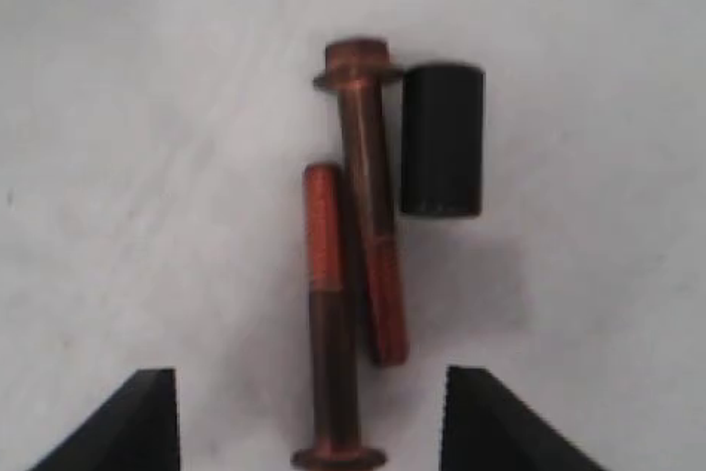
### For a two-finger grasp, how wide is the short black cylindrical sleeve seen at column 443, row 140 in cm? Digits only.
1.7

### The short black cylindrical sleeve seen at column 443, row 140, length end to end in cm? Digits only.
3.3

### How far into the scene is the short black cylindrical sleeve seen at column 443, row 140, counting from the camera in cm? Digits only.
15.7

